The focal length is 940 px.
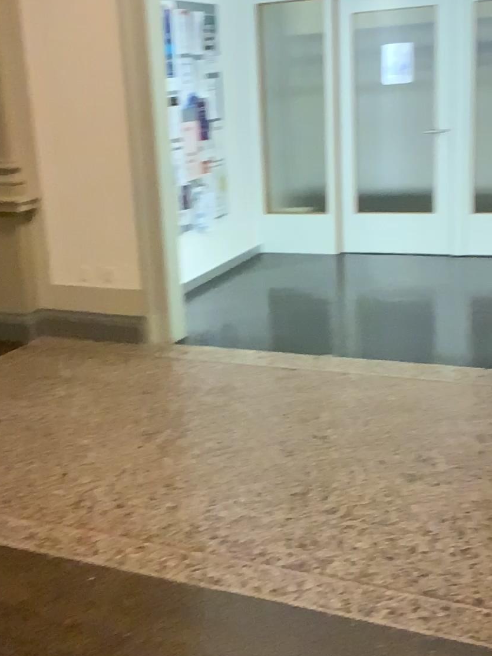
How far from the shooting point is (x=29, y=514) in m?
3.40

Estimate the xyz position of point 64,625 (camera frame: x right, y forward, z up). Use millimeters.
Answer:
(-518, 2684, -848)

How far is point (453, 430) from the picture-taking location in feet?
13.1

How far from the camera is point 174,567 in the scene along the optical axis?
299 cm

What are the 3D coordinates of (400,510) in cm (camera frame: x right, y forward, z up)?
(54, 331, -64)

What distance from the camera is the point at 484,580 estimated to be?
9.26 feet

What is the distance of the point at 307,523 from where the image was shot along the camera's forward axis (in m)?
3.25

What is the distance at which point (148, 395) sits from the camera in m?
4.64

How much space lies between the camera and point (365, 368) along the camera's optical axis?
16.0ft

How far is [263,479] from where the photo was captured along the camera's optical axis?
11.9ft

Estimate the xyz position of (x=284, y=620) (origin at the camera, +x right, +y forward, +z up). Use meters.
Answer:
(0.11, 2.67, -0.83)

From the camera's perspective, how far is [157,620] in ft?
8.84
